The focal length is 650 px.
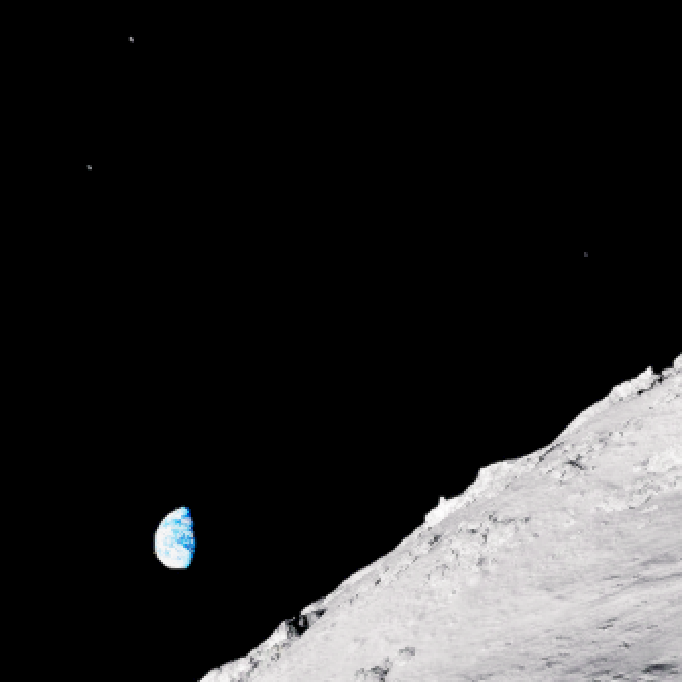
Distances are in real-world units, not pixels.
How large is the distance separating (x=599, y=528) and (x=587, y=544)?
1.55 metres

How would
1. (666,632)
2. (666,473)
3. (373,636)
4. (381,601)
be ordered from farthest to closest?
(381,601), (373,636), (666,473), (666,632)

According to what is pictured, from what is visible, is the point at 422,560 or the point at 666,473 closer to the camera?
the point at 666,473

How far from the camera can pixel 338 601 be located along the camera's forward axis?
5475 cm

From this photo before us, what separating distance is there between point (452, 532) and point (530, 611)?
64.2 ft

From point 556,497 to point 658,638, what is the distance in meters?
23.8

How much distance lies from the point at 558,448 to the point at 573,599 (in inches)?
1035

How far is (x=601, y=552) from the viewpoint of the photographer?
31.1 m

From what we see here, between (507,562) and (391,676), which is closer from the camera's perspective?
(391,676)

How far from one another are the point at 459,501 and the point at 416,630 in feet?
87.8

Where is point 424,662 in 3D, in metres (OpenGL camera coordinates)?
(4.37, -16.44, -31.85)

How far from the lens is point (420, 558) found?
48.4 m

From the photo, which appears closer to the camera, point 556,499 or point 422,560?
point 556,499

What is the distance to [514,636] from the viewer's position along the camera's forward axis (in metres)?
28.1

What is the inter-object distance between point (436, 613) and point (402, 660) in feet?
13.9

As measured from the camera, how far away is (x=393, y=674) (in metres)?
32.7

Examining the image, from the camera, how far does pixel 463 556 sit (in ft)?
136

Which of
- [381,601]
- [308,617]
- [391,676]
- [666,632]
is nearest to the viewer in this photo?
[666,632]

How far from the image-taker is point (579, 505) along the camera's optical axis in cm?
3811

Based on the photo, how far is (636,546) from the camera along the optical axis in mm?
29326

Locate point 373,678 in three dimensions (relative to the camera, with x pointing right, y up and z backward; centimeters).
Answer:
(187, -1767, -3299)

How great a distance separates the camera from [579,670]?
63.9 feet

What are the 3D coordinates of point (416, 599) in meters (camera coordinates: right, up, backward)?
(5.05, -16.82, -40.77)
